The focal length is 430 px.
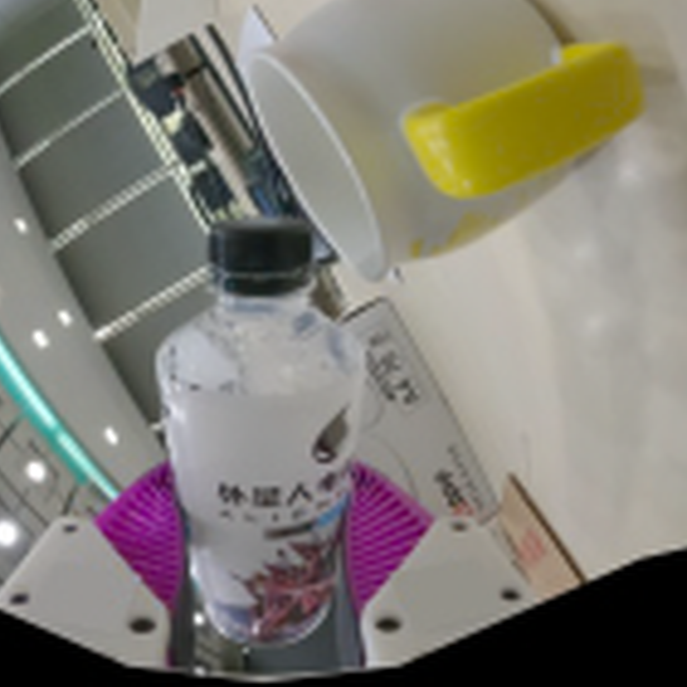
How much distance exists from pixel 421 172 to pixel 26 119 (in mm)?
6384

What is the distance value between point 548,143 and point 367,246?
0.085 meters

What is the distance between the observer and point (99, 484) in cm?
327.8

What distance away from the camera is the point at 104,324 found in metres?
4.781

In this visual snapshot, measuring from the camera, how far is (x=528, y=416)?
0.940 ft

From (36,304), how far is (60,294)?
0.698m

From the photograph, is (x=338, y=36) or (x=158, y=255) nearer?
(x=338, y=36)

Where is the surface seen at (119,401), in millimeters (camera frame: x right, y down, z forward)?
(-2621, 760, 4547)

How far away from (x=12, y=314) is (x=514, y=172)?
4.280 m

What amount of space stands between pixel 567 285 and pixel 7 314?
4.199 meters

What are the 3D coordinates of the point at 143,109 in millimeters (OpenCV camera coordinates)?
(-2434, -2938, 4338)

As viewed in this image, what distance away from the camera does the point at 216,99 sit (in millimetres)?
1459

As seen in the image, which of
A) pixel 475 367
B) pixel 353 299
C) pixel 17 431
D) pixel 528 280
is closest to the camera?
pixel 528 280

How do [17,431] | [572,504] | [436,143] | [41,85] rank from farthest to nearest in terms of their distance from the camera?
1. [41,85]
2. [17,431]
3. [572,504]
4. [436,143]

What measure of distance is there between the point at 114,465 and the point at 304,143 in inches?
174.96

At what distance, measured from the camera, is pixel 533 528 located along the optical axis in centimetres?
36.8

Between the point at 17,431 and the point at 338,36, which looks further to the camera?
the point at 17,431

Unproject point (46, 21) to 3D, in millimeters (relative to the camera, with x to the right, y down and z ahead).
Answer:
(-4079, -4603, 3599)

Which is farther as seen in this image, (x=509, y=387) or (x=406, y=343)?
(x=406, y=343)

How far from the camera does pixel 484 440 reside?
1.401 feet

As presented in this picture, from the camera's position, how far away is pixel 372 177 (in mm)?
87

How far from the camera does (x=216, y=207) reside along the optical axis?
14.522 ft

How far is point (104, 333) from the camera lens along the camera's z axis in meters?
4.798
